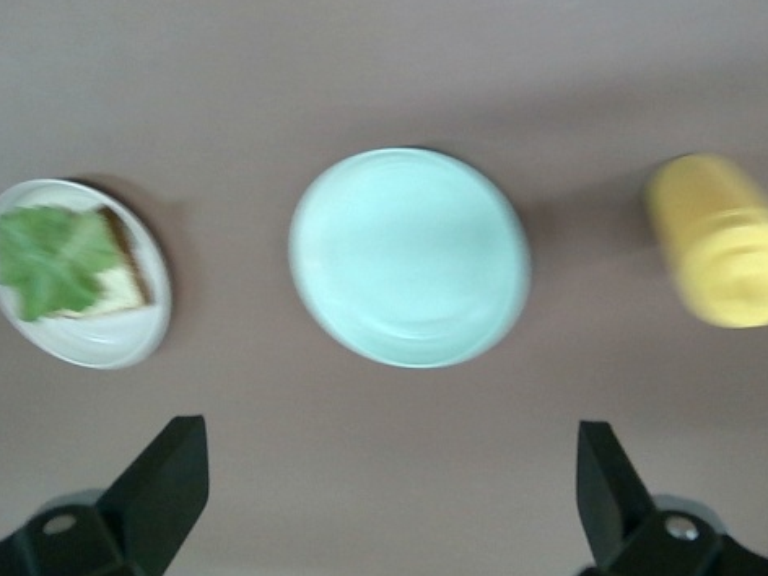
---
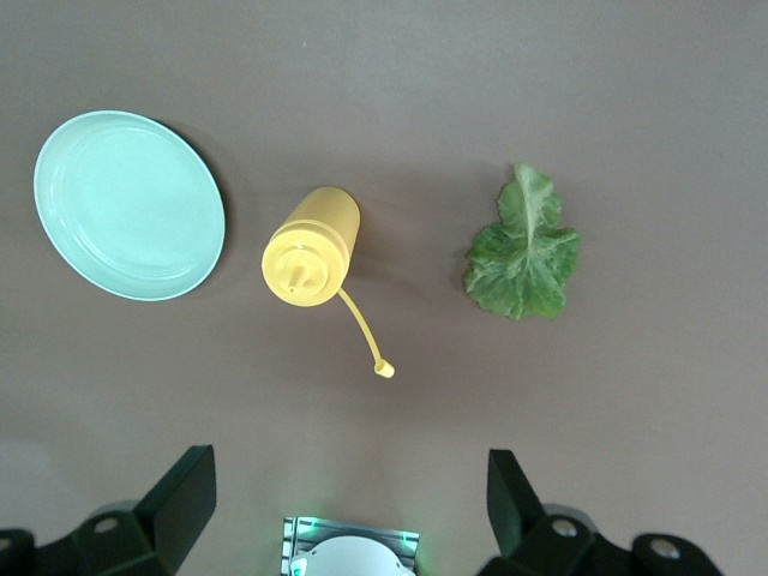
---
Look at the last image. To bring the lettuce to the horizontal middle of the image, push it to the left.
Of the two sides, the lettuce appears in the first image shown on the left.
